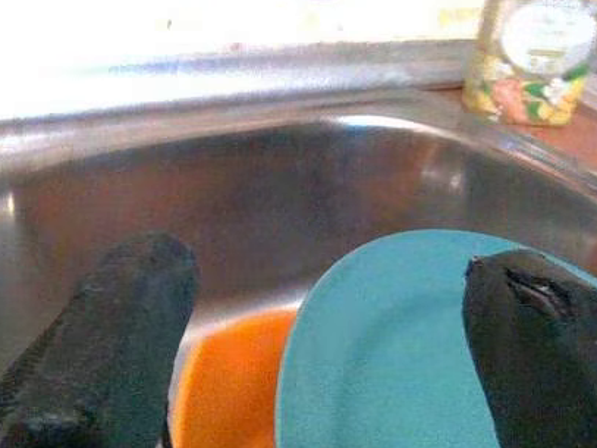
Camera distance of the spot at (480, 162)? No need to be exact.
40 centimetres
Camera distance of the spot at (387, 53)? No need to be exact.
49 centimetres
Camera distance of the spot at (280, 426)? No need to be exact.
18 centimetres
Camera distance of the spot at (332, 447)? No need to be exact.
19 centimetres
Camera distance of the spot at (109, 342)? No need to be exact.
7 centimetres
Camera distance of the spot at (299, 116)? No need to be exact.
39 centimetres
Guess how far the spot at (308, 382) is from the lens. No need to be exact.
20 centimetres
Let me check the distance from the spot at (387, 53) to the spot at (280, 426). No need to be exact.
38 centimetres
